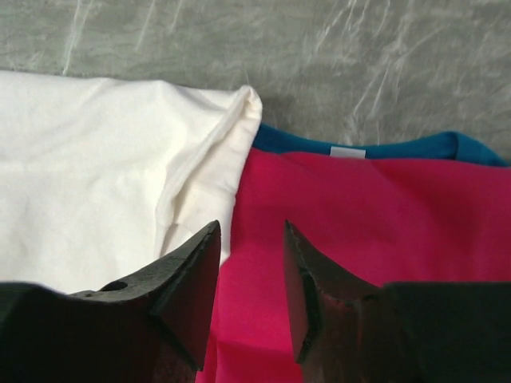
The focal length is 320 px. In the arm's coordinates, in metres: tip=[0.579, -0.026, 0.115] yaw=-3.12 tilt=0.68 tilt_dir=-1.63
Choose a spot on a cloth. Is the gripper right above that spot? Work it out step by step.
Cloth: at (116, 167)
Spot straight below the gripper: (249, 215)
Offset right in the picture ≈ -0.098 m
Offset up in the picture ≈ 0.019 m
Picture right, in the arm's axes = (cos(yaw), sin(yaw)) = (cos(-3.12), sin(-3.12)) = (-1.000, -0.022)
Picture up, in the arm's axes = (-sin(yaw), cos(yaw)) = (0.022, -1.000)
Move = offset right × picture right + offset up × picture up = -0.098 × (-1.000, -0.022) + 0.019 × (0.022, -1.000) = (0.098, -0.017) m
Target = tip + move = (0.579, -0.026) + (0.098, -0.017) = (0.677, -0.043) m
Distance to move = √(0.098² + (-0.017)²) = 0.099 m
Lined up (within 0.02 m)? 0.099 ≥ 0.02, so no
